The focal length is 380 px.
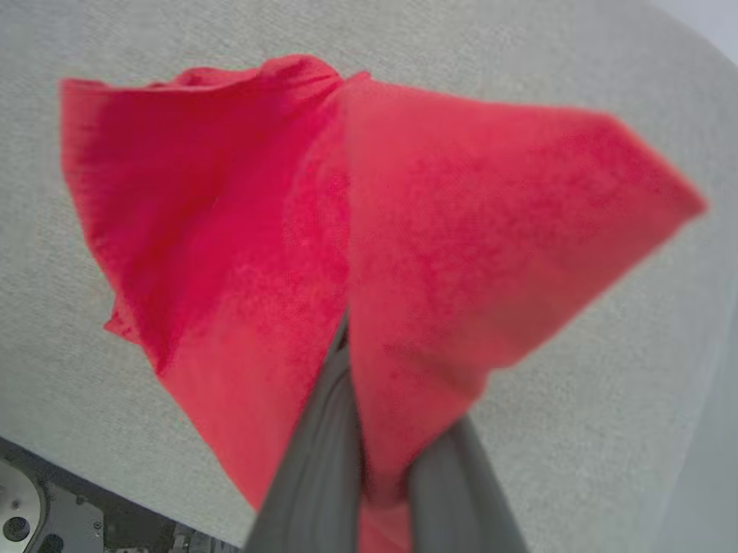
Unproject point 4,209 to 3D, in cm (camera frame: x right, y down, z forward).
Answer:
(-21.5, -4.0, 21.7)

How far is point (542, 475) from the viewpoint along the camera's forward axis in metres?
0.26

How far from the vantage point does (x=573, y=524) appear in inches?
10.25

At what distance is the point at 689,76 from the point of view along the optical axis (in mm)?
291

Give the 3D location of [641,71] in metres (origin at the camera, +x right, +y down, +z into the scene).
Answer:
(0.214, -0.161, 0.280)

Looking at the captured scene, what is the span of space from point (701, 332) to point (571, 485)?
155 mm

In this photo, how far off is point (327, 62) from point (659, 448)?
36.4 centimetres

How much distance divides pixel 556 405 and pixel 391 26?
0.29 metres

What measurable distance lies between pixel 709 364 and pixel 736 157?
0.17 metres

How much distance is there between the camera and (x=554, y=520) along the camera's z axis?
259 millimetres

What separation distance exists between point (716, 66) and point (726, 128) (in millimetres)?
60

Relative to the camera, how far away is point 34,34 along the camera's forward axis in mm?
220

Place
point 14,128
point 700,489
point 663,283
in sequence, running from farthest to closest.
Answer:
point 700,489 > point 663,283 > point 14,128

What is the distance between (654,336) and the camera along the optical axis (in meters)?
0.27

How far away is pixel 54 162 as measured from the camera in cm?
21.8

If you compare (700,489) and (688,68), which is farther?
(700,489)

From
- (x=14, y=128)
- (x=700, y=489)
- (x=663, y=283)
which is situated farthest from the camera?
(x=700, y=489)

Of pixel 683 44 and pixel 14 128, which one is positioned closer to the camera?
pixel 14 128

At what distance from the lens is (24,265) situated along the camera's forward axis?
21.8 cm

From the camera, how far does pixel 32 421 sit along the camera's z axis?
8.86 inches

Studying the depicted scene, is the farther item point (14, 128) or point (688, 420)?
point (688, 420)

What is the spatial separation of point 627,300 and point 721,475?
538 millimetres

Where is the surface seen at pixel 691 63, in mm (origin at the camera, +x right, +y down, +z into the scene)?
(270, -179, 294)
